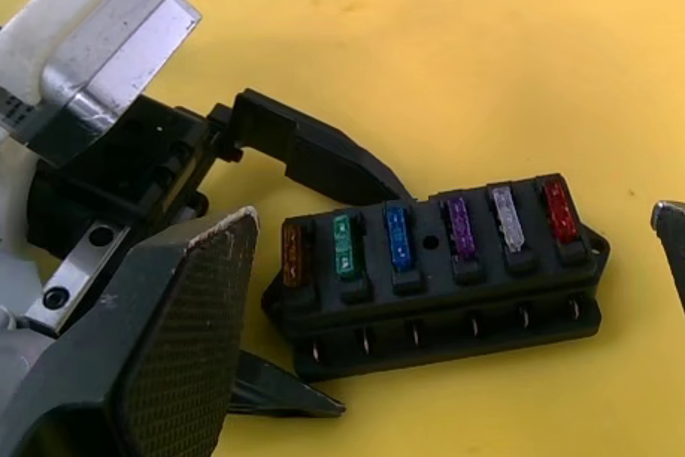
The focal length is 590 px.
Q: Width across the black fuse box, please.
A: 1.9 inches.
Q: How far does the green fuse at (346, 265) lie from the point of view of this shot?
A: 6.6 inches.
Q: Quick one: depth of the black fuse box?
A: 6.5 inches.
